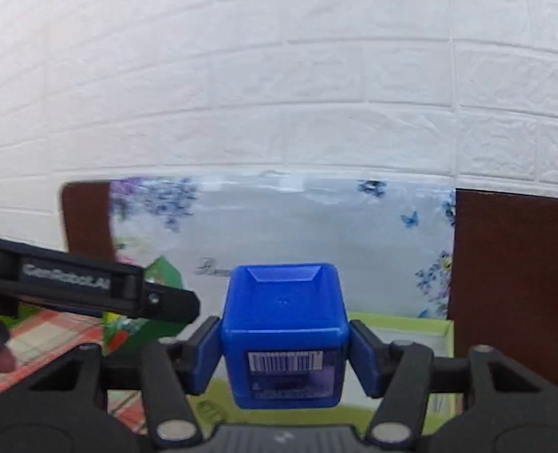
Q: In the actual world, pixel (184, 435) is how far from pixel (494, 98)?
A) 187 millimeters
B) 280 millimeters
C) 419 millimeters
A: C)
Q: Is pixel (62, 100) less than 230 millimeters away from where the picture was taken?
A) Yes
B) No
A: B)
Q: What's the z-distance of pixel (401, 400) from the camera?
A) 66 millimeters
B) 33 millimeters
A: A)
